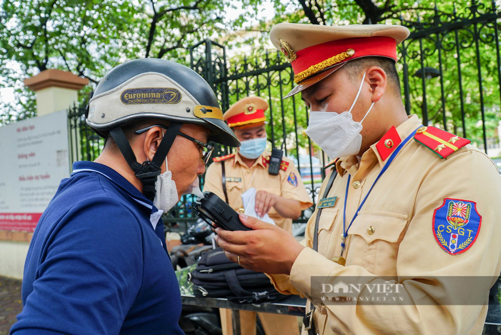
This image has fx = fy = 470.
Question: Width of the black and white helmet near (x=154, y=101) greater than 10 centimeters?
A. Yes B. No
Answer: A

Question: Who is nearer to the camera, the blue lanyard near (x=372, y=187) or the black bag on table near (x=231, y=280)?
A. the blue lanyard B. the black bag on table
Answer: A

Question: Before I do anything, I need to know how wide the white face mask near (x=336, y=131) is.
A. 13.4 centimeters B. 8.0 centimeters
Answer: A

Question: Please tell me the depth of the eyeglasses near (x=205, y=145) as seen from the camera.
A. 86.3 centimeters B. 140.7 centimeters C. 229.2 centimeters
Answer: A

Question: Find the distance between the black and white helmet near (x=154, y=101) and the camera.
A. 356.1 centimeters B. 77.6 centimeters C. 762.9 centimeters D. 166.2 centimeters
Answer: B

